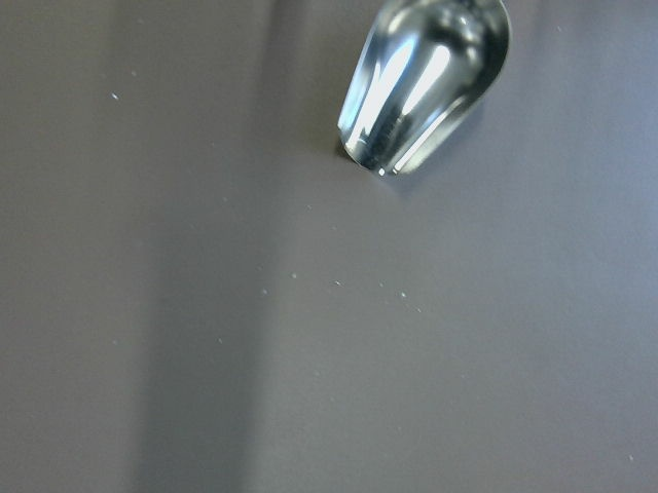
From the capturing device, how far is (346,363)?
1.232 feet

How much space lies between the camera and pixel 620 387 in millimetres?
376

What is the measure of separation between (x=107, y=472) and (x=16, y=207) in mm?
221

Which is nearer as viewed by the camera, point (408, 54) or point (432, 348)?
point (408, 54)

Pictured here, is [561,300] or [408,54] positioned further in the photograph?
[561,300]

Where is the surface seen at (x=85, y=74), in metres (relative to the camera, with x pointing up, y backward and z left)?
(0.135, -0.375, 0.193)

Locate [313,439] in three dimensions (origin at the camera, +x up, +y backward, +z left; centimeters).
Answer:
(-15.3, -37.5, 1.4)

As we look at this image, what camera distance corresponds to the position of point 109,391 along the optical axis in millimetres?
374

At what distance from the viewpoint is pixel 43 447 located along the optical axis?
0.374 metres

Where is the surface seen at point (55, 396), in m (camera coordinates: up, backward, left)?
(-0.120, -0.374, 0.217)

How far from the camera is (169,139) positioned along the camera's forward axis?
37.6 centimetres

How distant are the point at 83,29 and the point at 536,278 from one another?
40.9 centimetres

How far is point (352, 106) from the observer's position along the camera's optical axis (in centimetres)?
35.3

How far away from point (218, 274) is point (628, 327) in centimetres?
32.8

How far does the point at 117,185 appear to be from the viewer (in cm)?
37.5

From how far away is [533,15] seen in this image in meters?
0.376

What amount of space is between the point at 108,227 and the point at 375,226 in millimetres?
211

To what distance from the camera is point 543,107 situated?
14.82 inches

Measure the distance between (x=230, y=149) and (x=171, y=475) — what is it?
262mm

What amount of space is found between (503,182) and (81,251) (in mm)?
337
